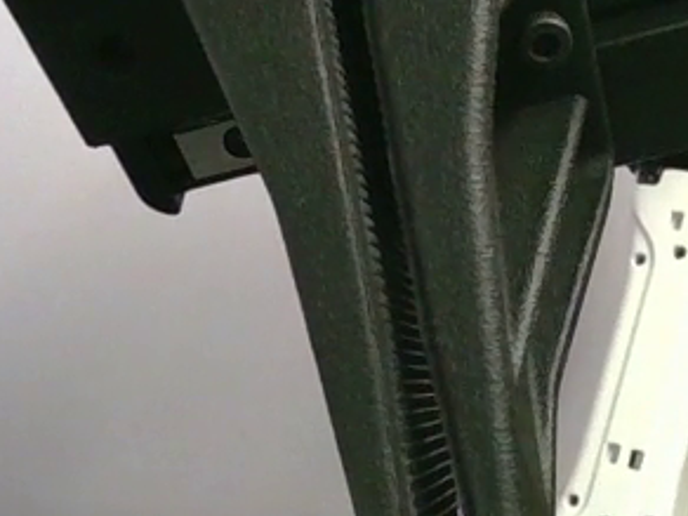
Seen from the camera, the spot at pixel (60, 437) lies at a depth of 77 centimeters.
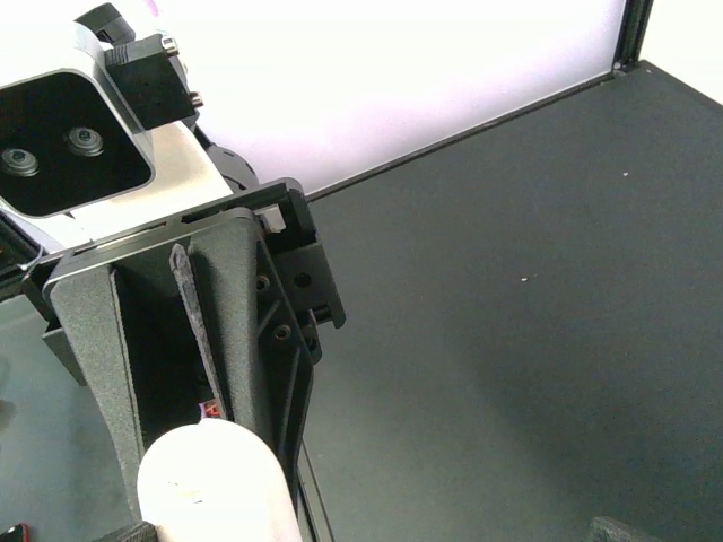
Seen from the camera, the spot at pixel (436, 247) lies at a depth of 64 centimeters.
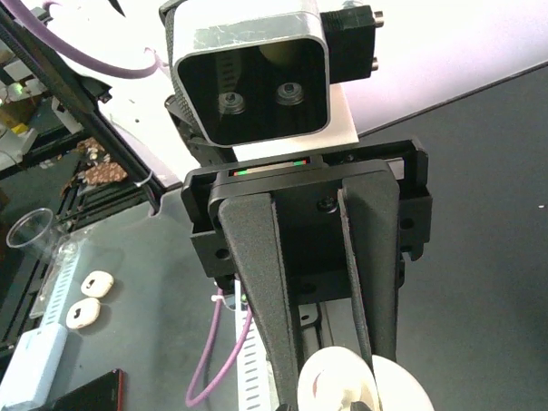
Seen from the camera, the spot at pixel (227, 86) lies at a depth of 11 centimeters.
